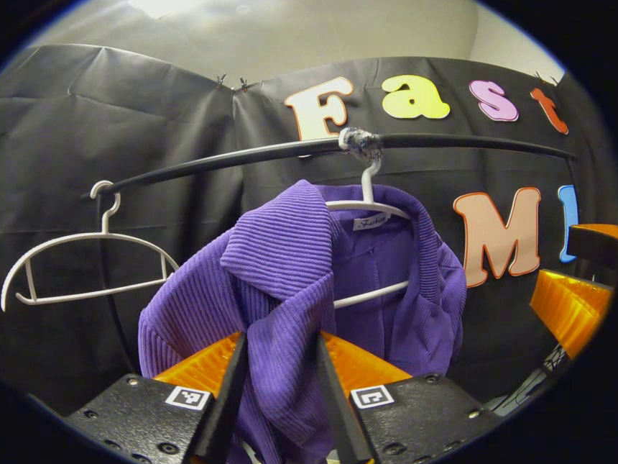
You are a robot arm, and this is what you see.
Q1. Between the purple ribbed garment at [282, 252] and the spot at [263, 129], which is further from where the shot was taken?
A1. The spot at [263, 129].

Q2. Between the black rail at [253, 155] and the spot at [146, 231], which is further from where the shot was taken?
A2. The spot at [146, 231].

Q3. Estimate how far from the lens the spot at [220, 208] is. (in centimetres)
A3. 67.9 cm.

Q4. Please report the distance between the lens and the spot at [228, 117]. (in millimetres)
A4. 763 mm.

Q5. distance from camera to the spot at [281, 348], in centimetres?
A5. 11.3 cm.

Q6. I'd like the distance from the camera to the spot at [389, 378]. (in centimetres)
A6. 7.9 cm.

